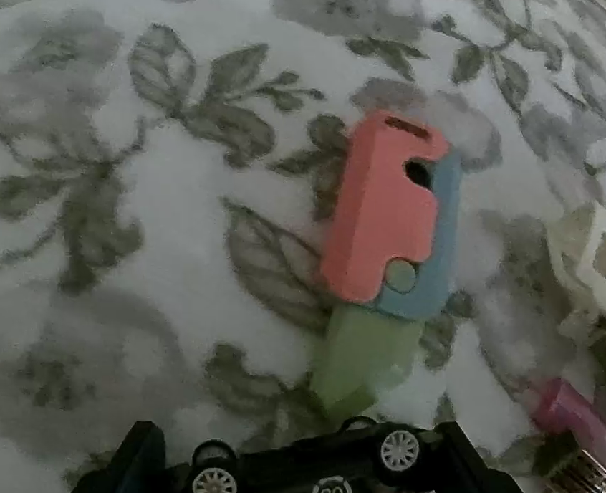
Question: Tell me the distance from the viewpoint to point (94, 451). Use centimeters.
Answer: ~11.1 centimeters.

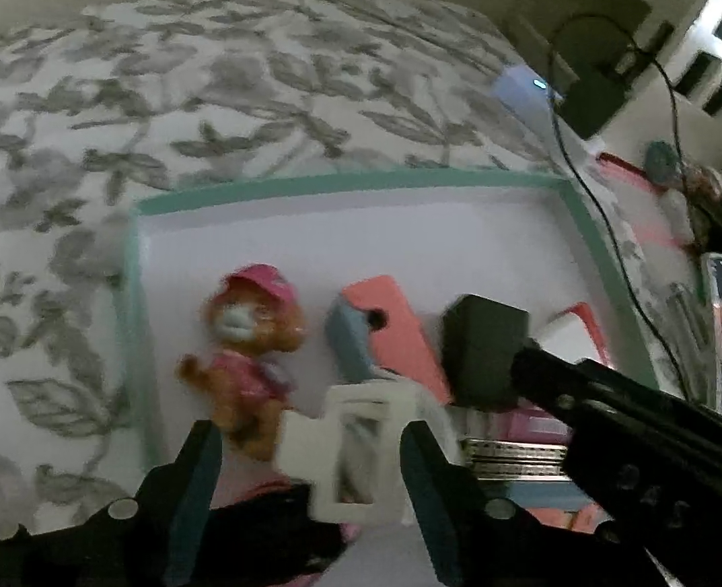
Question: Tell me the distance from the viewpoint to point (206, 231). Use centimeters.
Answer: ~21.4 centimeters.

